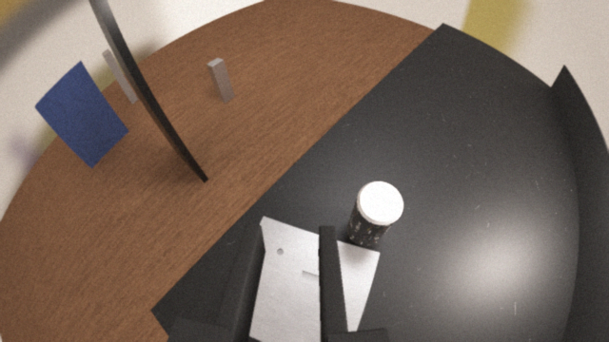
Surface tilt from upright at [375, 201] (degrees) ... 90
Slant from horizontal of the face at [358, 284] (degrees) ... 0
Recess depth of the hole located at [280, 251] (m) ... 0.007
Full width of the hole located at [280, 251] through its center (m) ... 0.012
